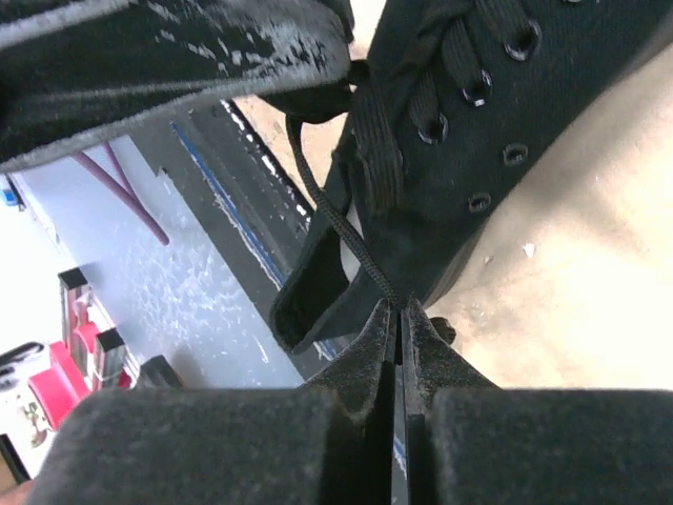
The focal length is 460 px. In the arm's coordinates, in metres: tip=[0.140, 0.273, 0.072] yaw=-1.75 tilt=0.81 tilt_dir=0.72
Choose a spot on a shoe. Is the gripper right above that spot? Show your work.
Shoe: pixel (483, 79)
Where the gripper would land: (460, 269)
Gap right in the image ~ 0.019 m
Gap up in the image ~ 0.069 m
Image right, in the arm's axes = (cos(yaw), sin(yaw)) = (cos(-1.75), sin(-1.75)) = (-0.178, -0.984)
Image up, in the arm's axes = (-sin(yaw), cos(yaw)) = (0.984, -0.178)
Move = gap right * image right + gap up * image up = 0.019 * (-0.178, -0.984) + 0.069 * (0.984, -0.178) = (0.065, -0.031) m
New position = tip + move = (0.140, 0.273) + (0.065, -0.031) = (0.205, 0.242) m
Distance to move = sqrt(0.065**2 + (-0.031)**2) = 0.072 m
Lined up (within 0.02 m)? 0.072 >= 0.02, so no
